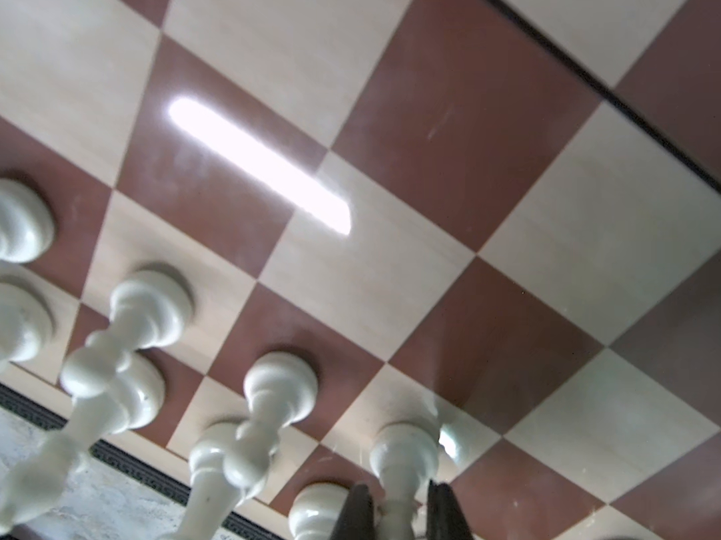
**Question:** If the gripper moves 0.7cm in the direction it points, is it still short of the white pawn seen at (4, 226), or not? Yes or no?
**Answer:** Yes.

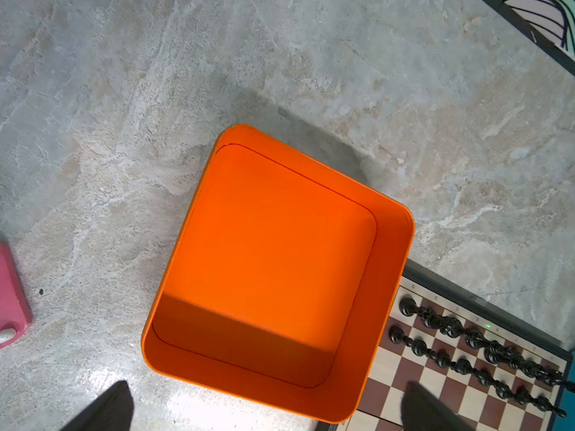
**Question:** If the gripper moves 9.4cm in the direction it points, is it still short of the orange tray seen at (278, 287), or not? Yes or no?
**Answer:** Yes.

